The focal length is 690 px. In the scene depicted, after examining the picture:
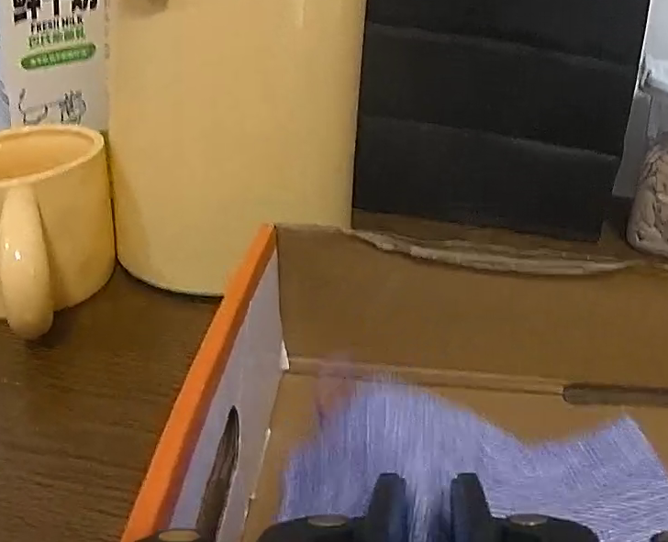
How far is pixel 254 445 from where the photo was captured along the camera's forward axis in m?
0.244

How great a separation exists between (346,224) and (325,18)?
12.7cm

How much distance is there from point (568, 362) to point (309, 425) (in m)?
0.117

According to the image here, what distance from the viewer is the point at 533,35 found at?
404mm

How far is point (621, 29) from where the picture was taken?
15.17 inches

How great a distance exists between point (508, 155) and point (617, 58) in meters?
0.097

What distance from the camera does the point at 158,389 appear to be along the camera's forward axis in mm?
292

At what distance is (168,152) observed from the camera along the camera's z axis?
1.084 feet

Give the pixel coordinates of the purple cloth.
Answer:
(528, 470)

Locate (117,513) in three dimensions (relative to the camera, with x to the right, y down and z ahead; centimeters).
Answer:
(-8.0, 8.5, 22.8)

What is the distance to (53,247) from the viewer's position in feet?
1.056

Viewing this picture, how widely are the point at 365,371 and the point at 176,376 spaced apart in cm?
8.5

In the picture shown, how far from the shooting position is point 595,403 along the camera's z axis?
28.6 centimetres

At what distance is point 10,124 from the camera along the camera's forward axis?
421mm

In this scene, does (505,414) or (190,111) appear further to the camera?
(190,111)

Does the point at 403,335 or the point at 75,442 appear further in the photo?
the point at 403,335

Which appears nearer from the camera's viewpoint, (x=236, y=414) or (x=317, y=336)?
(x=236, y=414)

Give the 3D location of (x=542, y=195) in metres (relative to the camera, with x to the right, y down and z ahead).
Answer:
(0.138, -0.052, 0.443)

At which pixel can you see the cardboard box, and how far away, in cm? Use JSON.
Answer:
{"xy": [574, 341], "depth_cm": 28.3}
